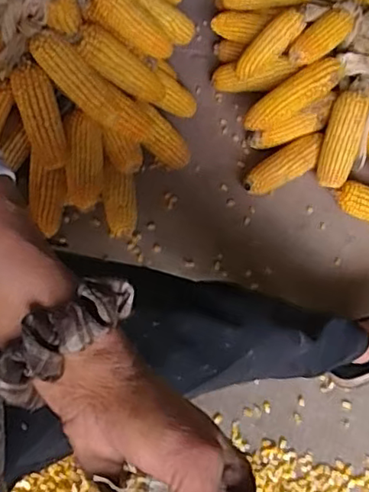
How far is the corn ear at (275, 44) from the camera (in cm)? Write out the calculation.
Edges: (300, 11), (238, 79)
Actual size ≈ 16.5 cm
Size in the image = √((300 − 238)² + (79 − 11)²) = 92 px
Focal length ≈ 580 px
Depth = focal length × actual size ÷ size in the image = 580 × 16.5 ÷ 92 = 104.0 cm
